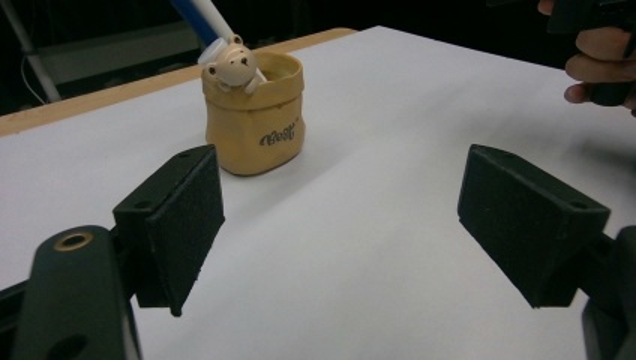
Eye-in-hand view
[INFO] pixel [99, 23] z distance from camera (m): 1.64
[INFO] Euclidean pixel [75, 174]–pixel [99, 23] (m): 1.82
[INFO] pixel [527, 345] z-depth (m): 0.17
